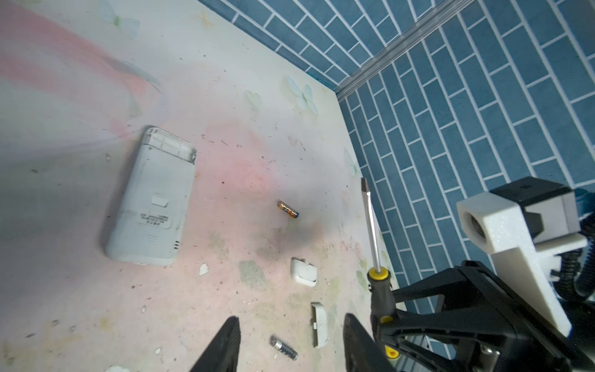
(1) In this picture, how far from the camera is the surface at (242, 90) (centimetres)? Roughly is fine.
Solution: The camera sees the surface at (242, 90) at a depth of 37 centimetres.
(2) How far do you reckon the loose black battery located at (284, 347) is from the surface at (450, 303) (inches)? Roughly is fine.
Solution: distance from the loose black battery located at (284, 347) to the surface at (450, 303) is roughly 8 inches
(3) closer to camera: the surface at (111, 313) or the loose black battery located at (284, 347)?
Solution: Of the loose black battery located at (284, 347) and the surface at (111, 313), the one nearer the lens is the surface at (111, 313).
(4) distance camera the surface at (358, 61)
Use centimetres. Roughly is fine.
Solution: The distance between the lens and the surface at (358, 61) is 65 centimetres.
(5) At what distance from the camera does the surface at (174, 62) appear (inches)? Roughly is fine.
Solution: The depth of the surface at (174, 62) is 11 inches.
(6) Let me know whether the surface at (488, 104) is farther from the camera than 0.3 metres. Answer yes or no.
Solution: yes
